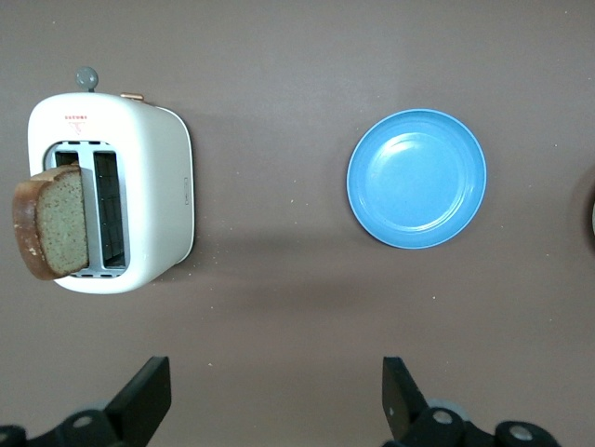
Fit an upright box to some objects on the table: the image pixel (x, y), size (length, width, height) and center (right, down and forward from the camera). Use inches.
- blue plate: [416, 179]; [7.7, 7.6, 0.7]; [6.8, -2.4, 20.8] in

